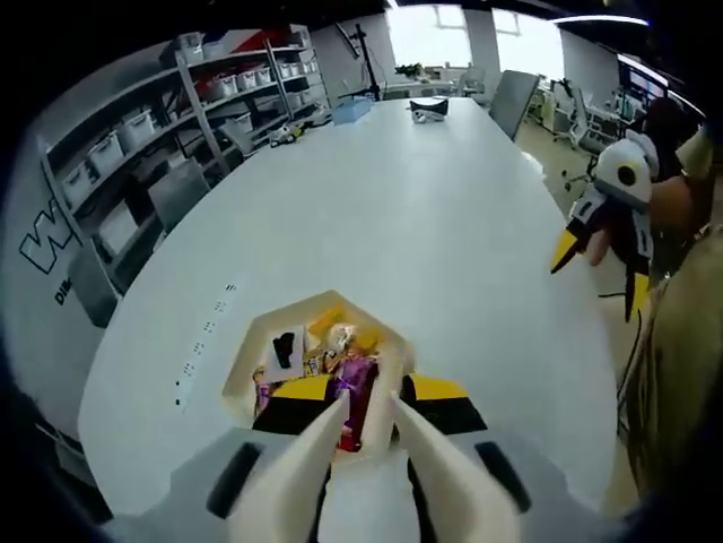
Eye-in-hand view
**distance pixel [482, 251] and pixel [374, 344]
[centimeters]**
20.8 cm

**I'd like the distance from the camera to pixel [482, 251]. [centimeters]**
31.7 cm

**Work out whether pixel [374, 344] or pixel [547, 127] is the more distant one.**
pixel [547, 127]

